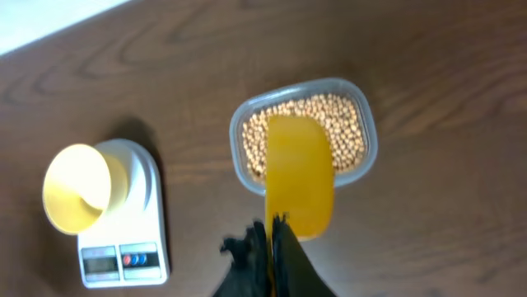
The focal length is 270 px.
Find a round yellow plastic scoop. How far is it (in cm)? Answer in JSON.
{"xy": [299, 182], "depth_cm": 11.4}
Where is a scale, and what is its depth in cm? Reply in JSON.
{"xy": [123, 258], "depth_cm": 39.9}
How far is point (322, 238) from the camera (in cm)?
34.5
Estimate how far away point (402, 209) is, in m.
0.32
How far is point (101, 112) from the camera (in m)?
0.47
